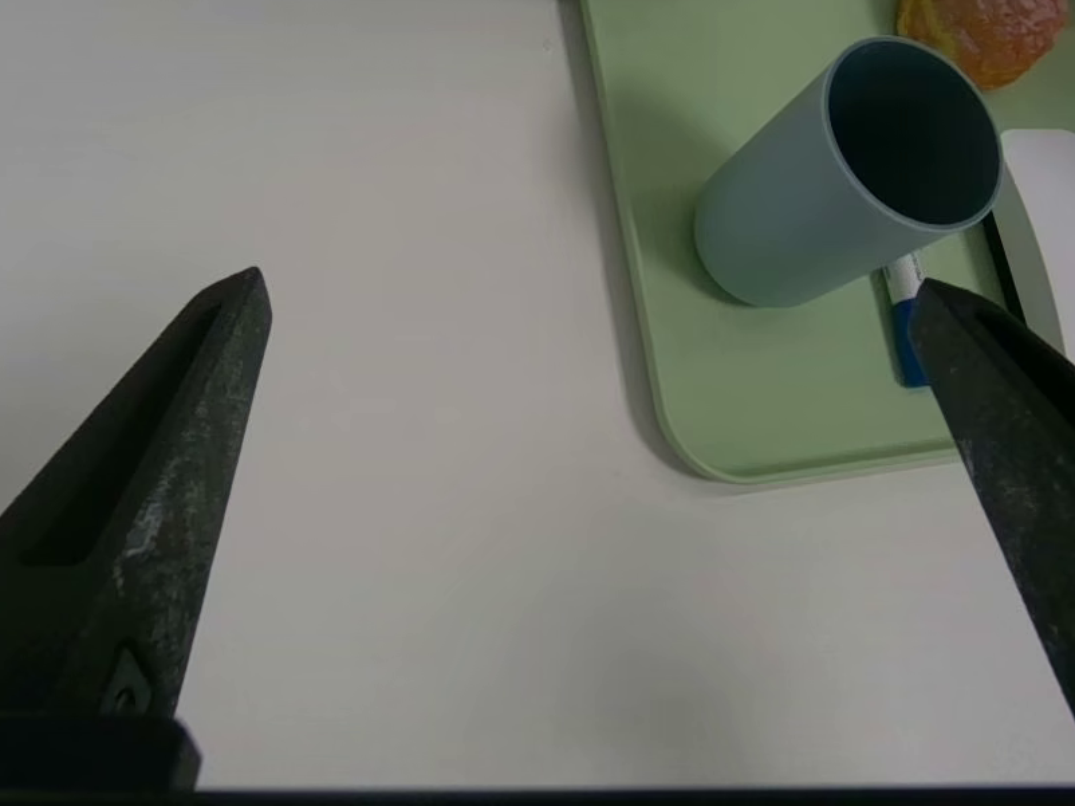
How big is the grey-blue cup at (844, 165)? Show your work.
Physical size ≈ 11.1 cm
Edges: (696, 234), (982, 103)
Size in pixels = √((982 − 696)² + (234 − 103)²) = 315 px
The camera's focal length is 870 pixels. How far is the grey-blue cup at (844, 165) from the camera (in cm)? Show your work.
Depth = focal length × physical size ÷ size in pixels = 870 × 11.1 ÷ 315 = 30.7 cm
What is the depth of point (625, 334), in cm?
35.2
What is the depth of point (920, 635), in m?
0.350
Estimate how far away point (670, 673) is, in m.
0.317
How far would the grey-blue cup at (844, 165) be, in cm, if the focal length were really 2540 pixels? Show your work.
Depth = focal length × physical size ÷ size in pixels = 2540 × 11.1 ÷ 315 = 89.5 cm
